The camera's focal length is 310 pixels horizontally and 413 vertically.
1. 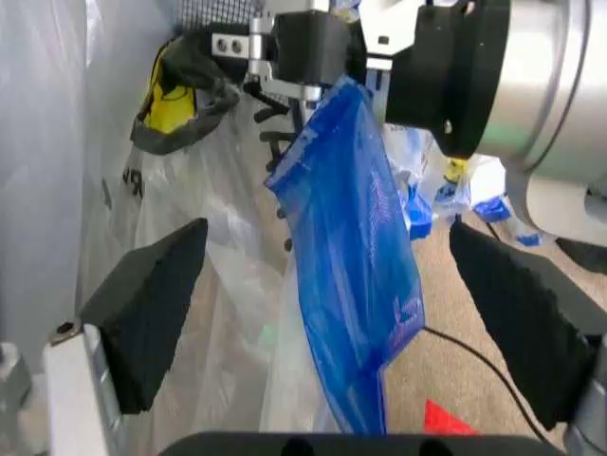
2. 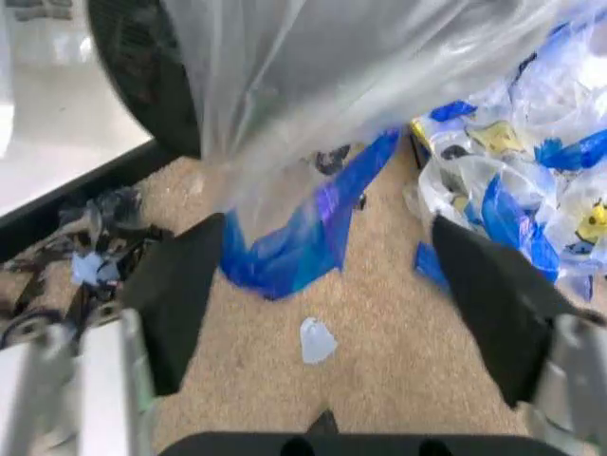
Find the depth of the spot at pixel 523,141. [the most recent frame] 25.7 in.
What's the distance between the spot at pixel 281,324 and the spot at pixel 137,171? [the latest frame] 11.5 in.
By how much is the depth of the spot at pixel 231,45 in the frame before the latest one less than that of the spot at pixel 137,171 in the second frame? 11.7 in.
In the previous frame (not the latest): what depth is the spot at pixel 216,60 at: 7.7 in.
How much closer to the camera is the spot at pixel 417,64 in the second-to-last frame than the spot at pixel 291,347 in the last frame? 11.3 in.
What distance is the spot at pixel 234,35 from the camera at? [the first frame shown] 7.5 in.
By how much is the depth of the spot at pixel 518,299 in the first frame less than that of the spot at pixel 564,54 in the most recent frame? 22.8 in.
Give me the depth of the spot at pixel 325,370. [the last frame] 17.3 in.
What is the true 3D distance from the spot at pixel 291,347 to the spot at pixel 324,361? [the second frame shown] 2.0 in.
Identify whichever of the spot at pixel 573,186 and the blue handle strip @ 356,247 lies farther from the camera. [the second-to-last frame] The spot at pixel 573,186.
